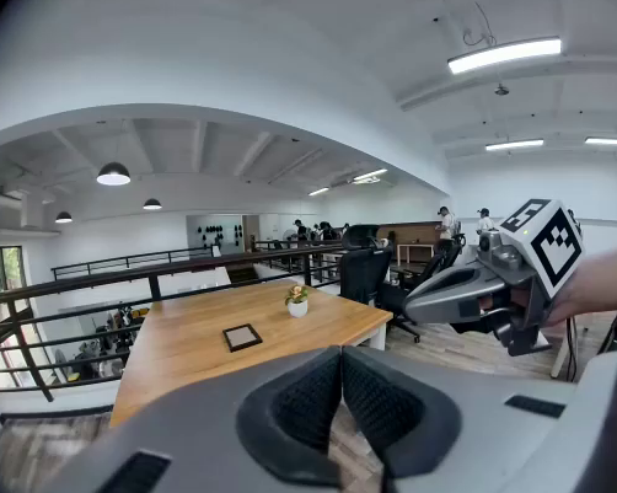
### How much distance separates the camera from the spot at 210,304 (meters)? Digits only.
0.99

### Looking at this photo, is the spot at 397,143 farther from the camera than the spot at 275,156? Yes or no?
No

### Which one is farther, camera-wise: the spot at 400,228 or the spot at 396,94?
spot at 400,228

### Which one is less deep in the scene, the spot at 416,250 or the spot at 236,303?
spot at 236,303

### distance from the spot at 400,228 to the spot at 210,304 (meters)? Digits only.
5.41

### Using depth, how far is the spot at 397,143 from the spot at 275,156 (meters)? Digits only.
3.40

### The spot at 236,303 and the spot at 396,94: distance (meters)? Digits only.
3.74

